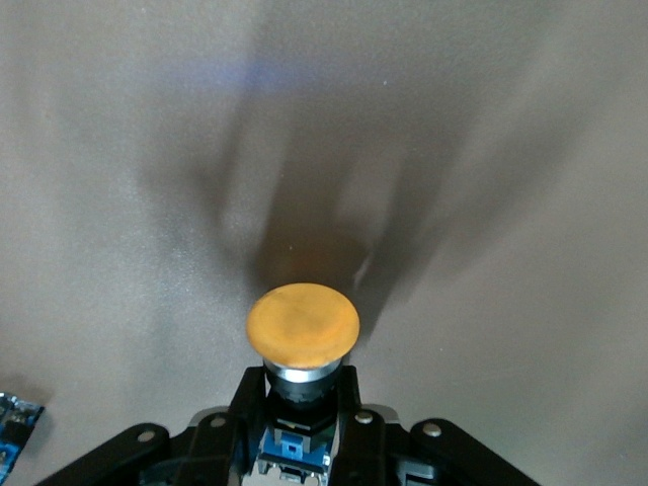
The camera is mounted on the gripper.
**What's the distance to the surface at (540, 90) from the camera position?
[A] 12.1 cm
[B] 5.8 cm**
A

**Is the distance from the camera to the surface at (129, 273) smaller than the distance from the camera to the surface at (141, 104)?
[A] Yes
[B] No**
B

**depth of the surface at (619, 53)
[A] 46.4 cm
[B] 5.9 cm
[C] 23.3 cm
[D] 11.7 cm**
D

**how far away is the surface at (264, 298) from the camera in this shot
[A] 13.8 cm
[B] 65.0 cm
[C] 38.8 cm
[D] 23.1 cm**
A

**Of the surface at (557, 169) and the surface at (428, 356), which one is farther from the camera?
[A] the surface at (557, 169)
[B] the surface at (428, 356)**
B

